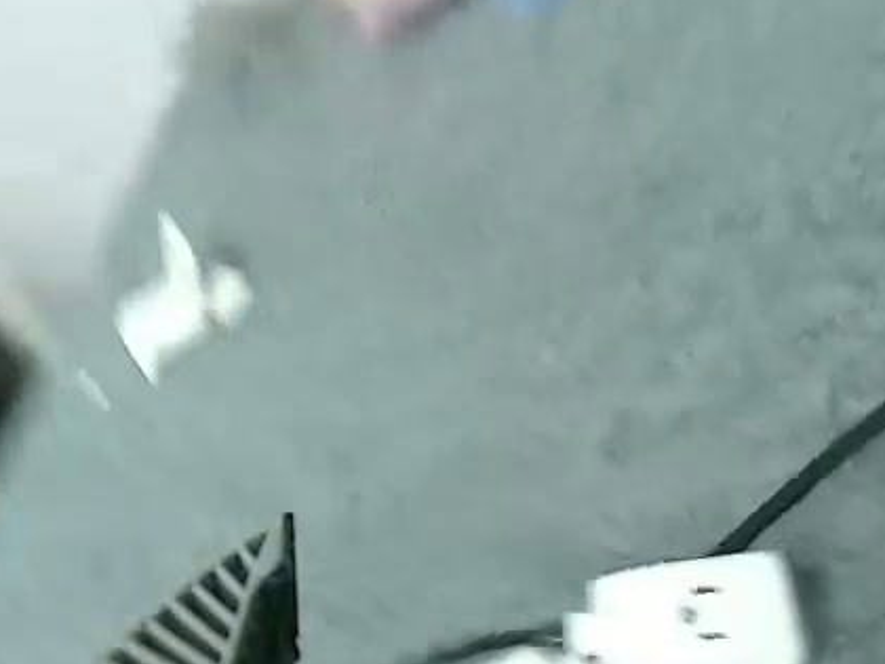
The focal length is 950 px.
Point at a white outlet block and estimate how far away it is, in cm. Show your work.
Location: (696, 625)
Edge pixels: (567, 631), (800, 616)
Apparent size = √((800 - 567)² + (631 - 616)²) = 233 px
Actual size ≈ 5.9 cm
Distance from the camera = focal length × actual size / apparent size = 950 × 5.9 / 233 = 24.1 cm
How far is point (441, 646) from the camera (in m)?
0.292
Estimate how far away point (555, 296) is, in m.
0.328
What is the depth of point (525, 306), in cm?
33.2
